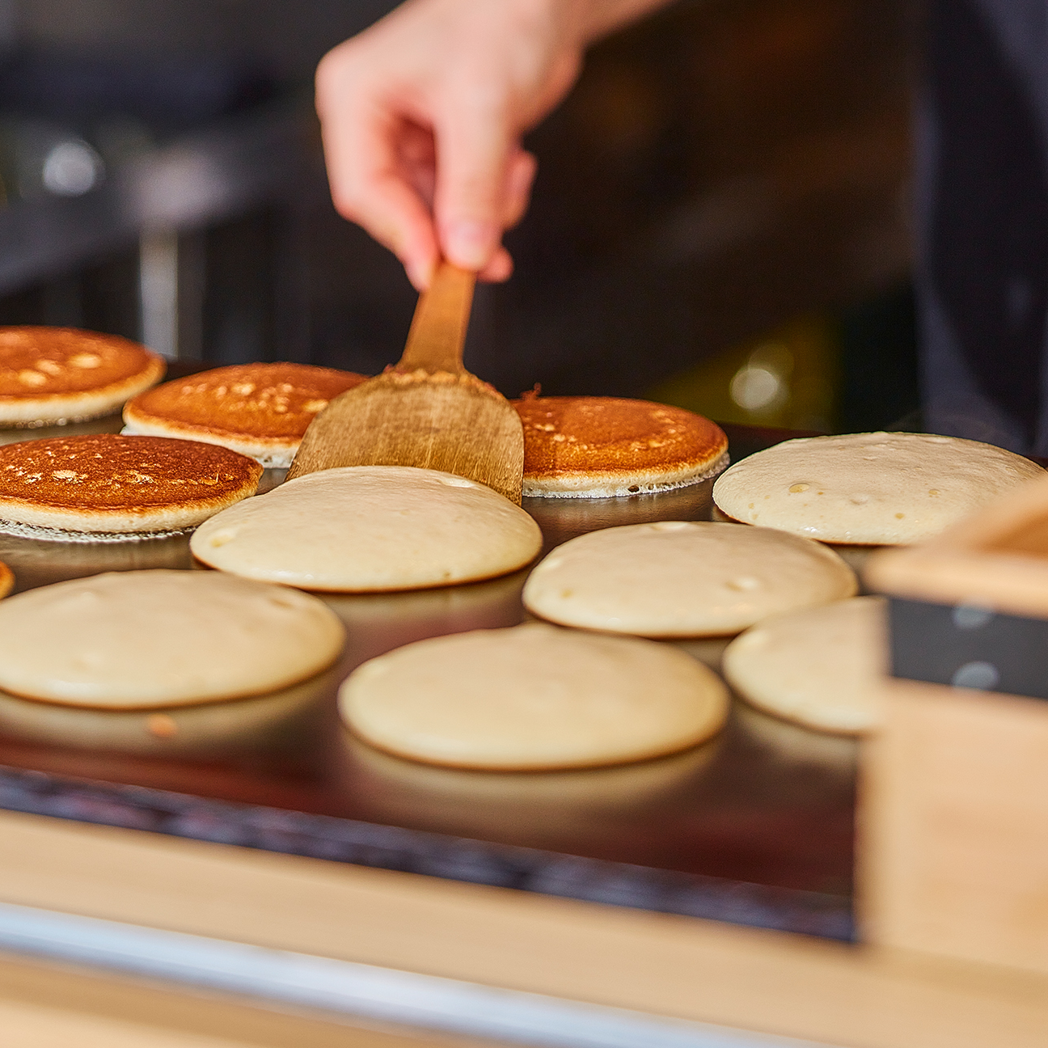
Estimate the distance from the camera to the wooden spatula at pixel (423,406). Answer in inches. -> 36.3 inches
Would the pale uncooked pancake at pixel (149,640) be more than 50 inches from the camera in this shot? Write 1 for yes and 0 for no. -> 0
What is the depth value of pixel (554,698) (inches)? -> 27.9 inches
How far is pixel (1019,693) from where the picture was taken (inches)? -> 23.4 inches
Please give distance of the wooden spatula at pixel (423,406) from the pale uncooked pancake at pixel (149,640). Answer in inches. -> 8.3 inches
